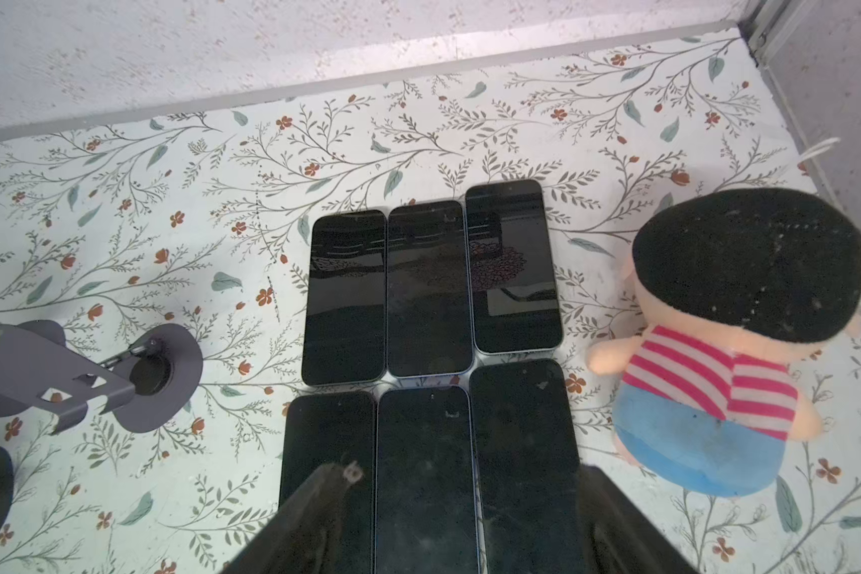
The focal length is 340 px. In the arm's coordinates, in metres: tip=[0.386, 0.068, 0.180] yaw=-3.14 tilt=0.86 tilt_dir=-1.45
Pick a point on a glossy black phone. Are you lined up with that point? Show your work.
Glossy black phone: pixel (428, 568)
Where the gripper would land if it went straight down: (486, 457)
Offset right in the picture ≈ -0.040 m
Offset up in the picture ≈ -0.063 m
Picture right, in the arm's axes = (cos(yaw), sin(yaw)) = (cos(-3.14), sin(-3.14)) = (-1.000, -0.002)
Picture up, in the arm's axes = (-sin(yaw), cos(yaw)) = (0.002, -1.000)
Move = offset right * picture right + offset up * picture up = -0.040 * (-1.000, -0.002) + (-0.063) * (0.002, -1.000) = (0.040, 0.063) m
New position = tip + move = (0.386, 0.068) + (0.040, 0.063) = (0.426, 0.131) m
Distance to move = sqrt(0.040^2 + 0.063^2) = 0.075 m
Lined up (within 0.02 m)? 0.075 >= 0.02, so no
